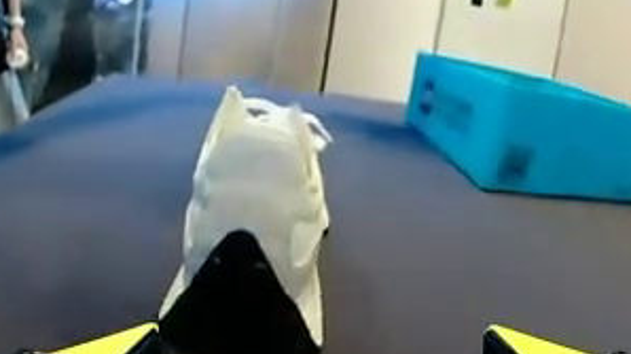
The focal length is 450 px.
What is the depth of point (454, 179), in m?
0.562
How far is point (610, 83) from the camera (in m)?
2.179
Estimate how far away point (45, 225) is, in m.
0.306
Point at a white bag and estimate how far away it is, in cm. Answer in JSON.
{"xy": [248, 225], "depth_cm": 19.4}
